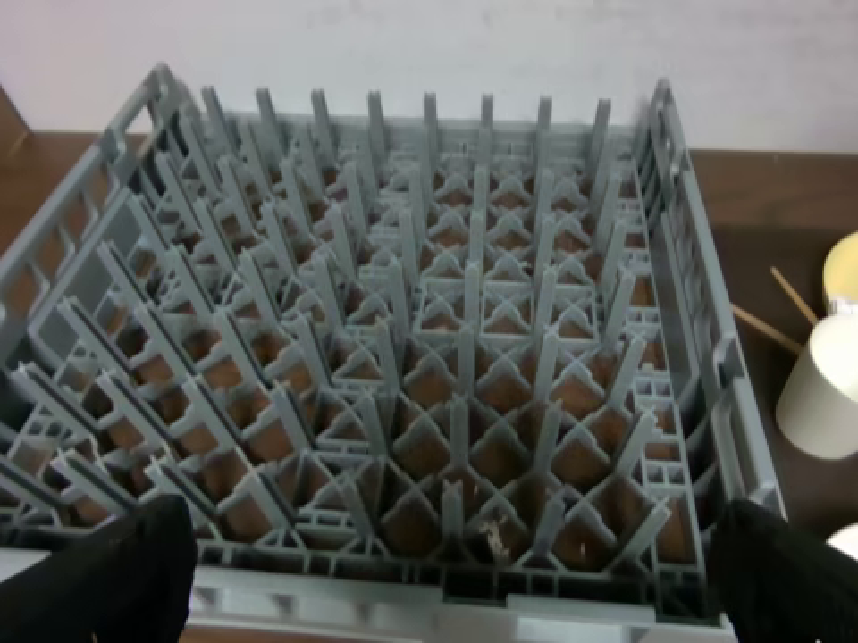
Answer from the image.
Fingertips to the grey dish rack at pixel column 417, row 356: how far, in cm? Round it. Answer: 35 centimeters.
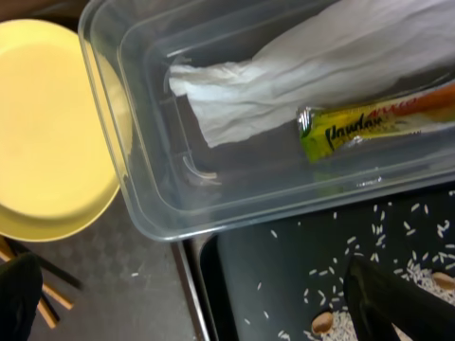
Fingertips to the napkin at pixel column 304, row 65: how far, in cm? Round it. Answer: 18 centimeters.
